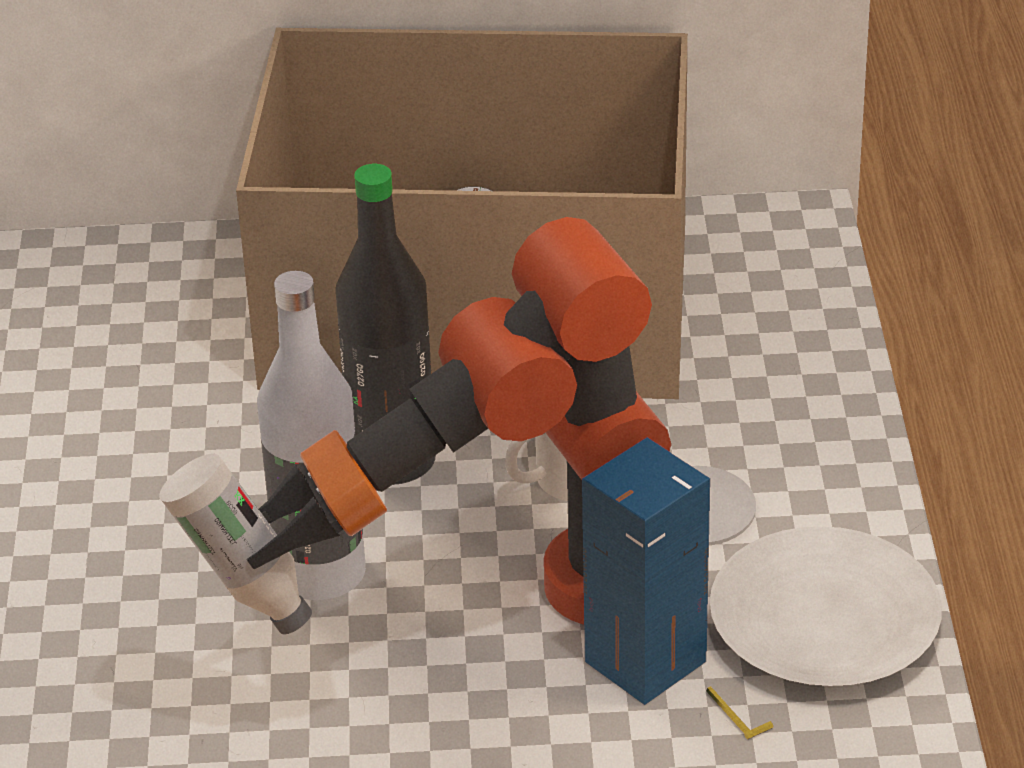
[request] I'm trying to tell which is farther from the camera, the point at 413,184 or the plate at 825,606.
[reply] The point at 413,184.
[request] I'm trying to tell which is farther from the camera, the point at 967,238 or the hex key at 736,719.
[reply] The point at 967,238.
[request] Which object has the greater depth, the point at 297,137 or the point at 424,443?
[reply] The point at 297,137.
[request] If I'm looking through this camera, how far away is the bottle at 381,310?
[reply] ~7.9 ft.
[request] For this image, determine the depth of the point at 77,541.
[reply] ~8.1 ft.
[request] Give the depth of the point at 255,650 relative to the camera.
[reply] ~7.7 ft.
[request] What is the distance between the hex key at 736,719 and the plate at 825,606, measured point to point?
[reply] ~0.5 ft.
